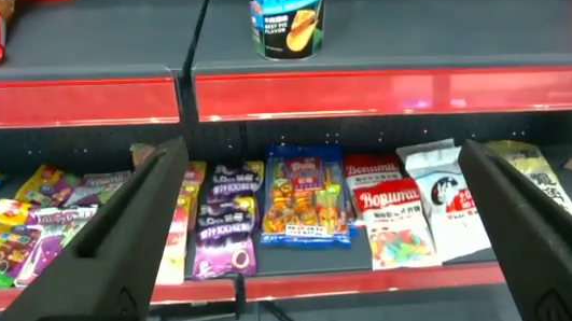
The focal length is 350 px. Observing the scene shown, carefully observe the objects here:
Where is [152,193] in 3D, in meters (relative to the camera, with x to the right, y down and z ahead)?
(-0.037, 0.009, 0.100)

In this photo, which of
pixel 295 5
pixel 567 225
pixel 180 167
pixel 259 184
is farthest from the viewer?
pixel 259 184

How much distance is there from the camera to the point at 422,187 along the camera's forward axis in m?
0.677

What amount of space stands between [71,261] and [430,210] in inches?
26.22

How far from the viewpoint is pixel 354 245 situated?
0.643m

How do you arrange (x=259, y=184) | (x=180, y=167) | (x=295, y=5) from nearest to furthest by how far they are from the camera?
1. (x=180, y=167)
2. (x=295, y=5)
3. (x=259, y=184)

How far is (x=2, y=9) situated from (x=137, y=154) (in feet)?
1.407

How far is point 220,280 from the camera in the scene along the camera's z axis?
60.4 cm

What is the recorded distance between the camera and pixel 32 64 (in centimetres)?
33.0

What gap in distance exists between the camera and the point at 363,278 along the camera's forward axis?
616 mm

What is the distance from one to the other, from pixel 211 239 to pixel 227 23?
1.295ft

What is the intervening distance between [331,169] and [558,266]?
0.653 meters

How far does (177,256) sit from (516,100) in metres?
0.550

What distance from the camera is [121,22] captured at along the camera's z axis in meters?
0.388

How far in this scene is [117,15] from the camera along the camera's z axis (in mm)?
401

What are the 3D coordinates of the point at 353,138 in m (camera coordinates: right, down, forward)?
(0.150, -0.047, 0.781)

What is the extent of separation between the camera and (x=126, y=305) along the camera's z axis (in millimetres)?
83

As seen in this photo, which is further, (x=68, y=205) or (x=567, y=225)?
(x=68, y=205)

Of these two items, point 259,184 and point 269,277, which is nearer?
point 269,277

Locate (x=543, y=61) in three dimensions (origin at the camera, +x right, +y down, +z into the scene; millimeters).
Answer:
(233, -89, 315)

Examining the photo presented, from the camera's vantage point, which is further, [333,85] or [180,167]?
[333,85]

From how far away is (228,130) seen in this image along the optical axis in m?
0.748

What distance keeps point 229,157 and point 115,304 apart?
2.330ft
